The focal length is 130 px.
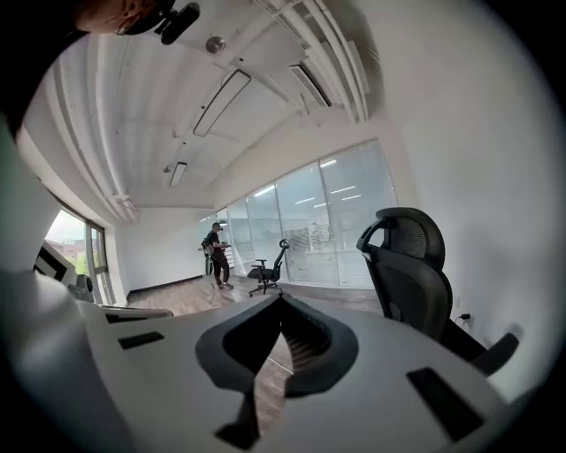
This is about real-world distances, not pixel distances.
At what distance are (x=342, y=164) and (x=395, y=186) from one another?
0.935m

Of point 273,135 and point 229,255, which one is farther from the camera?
point 229,255

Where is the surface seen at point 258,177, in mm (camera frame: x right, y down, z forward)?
(-629, -1265, 3235)

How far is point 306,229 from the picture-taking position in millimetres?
2576

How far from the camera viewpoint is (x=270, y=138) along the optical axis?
2946 millimetres

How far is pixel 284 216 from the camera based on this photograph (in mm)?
2866

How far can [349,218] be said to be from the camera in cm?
208.9

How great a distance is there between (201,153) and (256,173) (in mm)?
1513

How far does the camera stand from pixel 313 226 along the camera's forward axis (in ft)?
8.145

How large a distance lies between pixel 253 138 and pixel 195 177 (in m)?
2.356

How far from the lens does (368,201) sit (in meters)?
1.891

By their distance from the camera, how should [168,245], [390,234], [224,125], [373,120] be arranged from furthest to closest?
1. [168,245]
2. [224,125]
3. [373,120]
4. [390,234]

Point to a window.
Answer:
[69,243]

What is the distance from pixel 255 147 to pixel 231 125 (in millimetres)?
1043

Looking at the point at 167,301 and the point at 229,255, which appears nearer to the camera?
the point at 167,301

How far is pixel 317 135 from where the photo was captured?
2265 millimetres

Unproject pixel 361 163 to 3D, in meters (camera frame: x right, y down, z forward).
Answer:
(1.272, -1.052, 1.890)

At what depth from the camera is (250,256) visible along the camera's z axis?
142.69 inches
